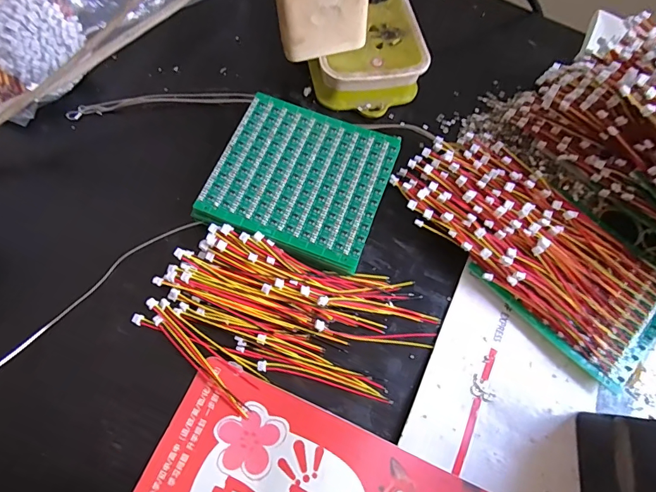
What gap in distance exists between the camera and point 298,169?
0.26 metres

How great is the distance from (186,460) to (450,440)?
0.441ft

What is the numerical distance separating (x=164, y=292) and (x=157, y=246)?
0.094 feet

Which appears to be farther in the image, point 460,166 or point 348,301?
point 460,166

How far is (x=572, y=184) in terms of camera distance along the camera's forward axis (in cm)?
29.7

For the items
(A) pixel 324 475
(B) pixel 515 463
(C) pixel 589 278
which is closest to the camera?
(A) pixel 324 475

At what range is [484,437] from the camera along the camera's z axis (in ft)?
0.74

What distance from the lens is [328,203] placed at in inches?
9.74

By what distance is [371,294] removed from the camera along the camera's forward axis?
246 millimetres

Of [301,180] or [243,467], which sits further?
[301,180]

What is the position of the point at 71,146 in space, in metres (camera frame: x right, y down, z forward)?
(-0.179, -0.070, 0.277)

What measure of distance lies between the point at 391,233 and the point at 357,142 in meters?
0.06

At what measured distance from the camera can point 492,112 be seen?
315mm

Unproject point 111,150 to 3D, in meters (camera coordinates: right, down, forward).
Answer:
(-0.160, -0.071, 0.295)

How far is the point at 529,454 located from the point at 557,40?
0.31 m

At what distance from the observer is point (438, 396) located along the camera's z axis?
0.23 metres

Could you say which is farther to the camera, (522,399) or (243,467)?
(522,399)

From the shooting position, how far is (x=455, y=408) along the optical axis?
0.23m

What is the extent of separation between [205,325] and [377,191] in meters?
0.13

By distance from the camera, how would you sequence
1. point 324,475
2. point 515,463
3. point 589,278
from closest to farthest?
point 324,475 < point 515,463 < point 589,278

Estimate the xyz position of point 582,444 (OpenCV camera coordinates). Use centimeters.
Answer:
(13.1, 10.3, 22.8)

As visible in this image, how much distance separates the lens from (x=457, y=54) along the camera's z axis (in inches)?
13.14

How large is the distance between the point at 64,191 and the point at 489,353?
30.7cm
